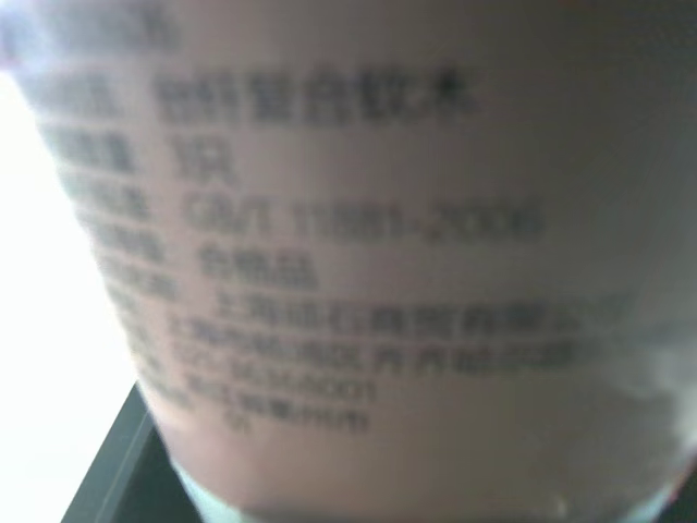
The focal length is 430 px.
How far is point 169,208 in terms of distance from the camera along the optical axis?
0.052m

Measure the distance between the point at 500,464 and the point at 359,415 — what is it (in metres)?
0.022

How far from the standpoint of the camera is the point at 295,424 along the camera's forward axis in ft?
0.209

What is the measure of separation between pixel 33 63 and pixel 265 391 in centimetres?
5.2

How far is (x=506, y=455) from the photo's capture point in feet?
0.203

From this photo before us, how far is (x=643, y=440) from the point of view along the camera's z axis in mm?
64

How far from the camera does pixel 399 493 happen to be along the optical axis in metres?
0.066

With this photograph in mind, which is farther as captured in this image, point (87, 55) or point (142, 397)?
point (142, 397)

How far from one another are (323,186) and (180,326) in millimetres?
32

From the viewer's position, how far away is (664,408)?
61 mm

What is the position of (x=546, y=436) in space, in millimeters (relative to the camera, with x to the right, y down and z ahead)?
(28, 25, 60)

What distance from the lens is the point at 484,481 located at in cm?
6.4

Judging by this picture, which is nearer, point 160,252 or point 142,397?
point 160,252

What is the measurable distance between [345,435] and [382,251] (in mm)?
31

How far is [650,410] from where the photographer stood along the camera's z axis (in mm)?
61

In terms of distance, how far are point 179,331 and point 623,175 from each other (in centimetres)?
6.0

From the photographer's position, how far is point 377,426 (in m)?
0.061

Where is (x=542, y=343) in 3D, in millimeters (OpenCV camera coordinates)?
(24, 10, 53)

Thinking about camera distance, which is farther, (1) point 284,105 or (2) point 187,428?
(2) point 187,428

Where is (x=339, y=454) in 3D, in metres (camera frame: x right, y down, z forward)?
(-0.002, 0.030, 0.065)

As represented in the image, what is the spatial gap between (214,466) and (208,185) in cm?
5.1
